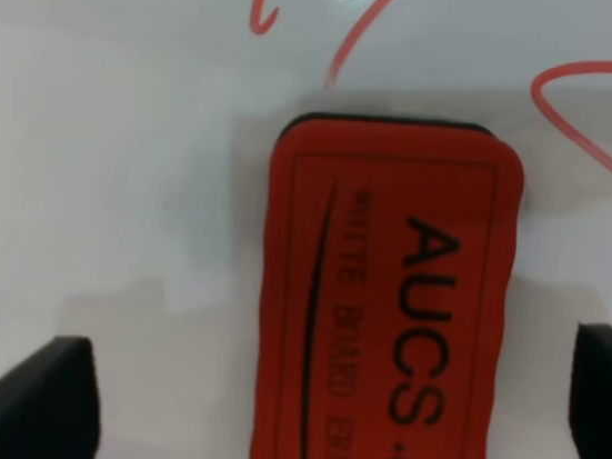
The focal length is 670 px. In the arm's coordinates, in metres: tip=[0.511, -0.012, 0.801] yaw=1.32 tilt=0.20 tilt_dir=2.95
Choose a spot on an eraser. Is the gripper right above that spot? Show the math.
Eraser: at (395, 305)
Where the gripper would land: (321, 284)
Offset right in the image ≈ 0.018 m
Offset up in the image ≈ -0.005 m
Image right, in the arm's axes = (cos(yaw), sin(yaw)) = (cos(1.32), sin(1.32)) = (0.248, 0.969)
Image up, in the arm's axes = (-sin(yaw), cos(yaw)) = (-0.969, 0.248)
Move = offset right × image right + offset up × image up = 0.018 × (0.248, 0.969) + (-0.005) × (-0.969, 0.248) = (0.009, 0.016) m
Target = tip + move = (0.511, -0.012) + (0.009, 0.016) = (0.520, 0.004) m
Distance to move = √(0.009² + 0.016²) = 0.018 m
Lined up (within 0.02 m)? 0.018 < 0.02, so yes
